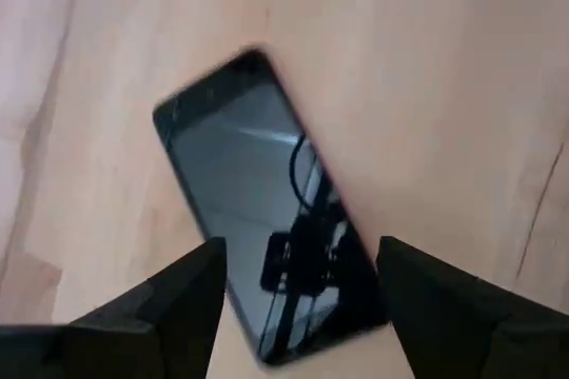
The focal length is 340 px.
Would you say the black phone is left or right of the gripper?
(A) right (B) left
Answer:
B
Depth reading at the black phone?
(A) 0.092 metres (B) 0.180 metres
Answer:
B
